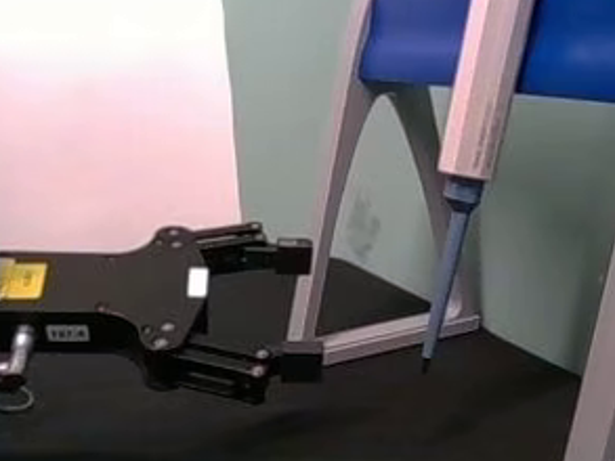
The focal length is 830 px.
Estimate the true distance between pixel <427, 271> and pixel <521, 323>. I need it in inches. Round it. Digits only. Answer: 5
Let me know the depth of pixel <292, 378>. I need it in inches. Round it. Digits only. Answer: 14
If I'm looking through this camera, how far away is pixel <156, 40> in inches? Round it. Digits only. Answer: 42
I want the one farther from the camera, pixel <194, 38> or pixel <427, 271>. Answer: pixel <194, 38>
